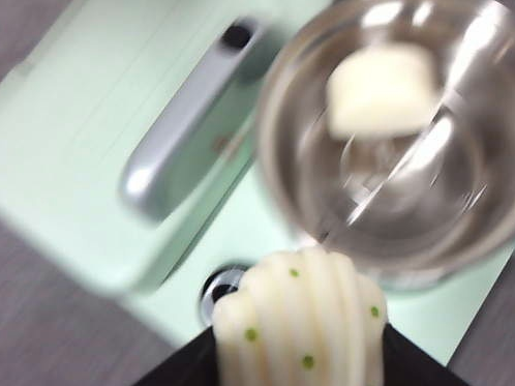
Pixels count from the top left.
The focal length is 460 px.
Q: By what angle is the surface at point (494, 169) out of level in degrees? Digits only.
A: 66
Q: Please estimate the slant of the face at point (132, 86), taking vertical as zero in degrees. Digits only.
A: 89
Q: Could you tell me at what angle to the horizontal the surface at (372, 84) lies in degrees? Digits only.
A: 15
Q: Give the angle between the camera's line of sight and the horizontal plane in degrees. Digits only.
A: 70
